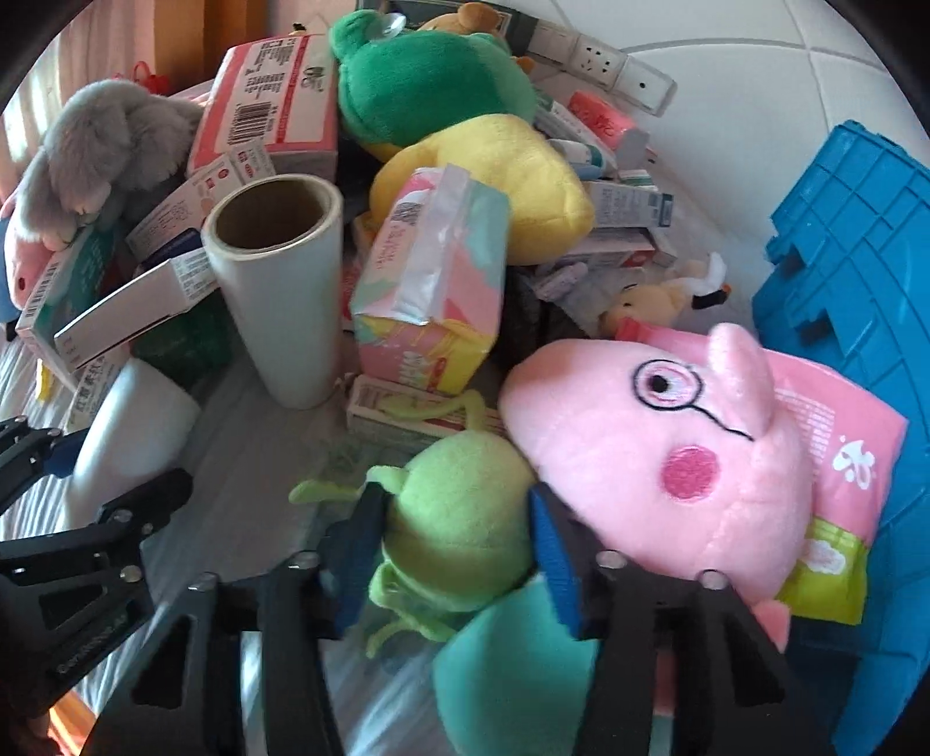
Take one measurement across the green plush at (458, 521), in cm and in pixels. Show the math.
Actual size ~ 4.3 cm
Opposite edges: (386, 523), (528, 521)
Apparent size = sqrt((528 - 386)**2 + (523 - 521)**2) = 142 px
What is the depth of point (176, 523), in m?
0.11
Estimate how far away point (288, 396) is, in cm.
13.9
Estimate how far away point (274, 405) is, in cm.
14.8
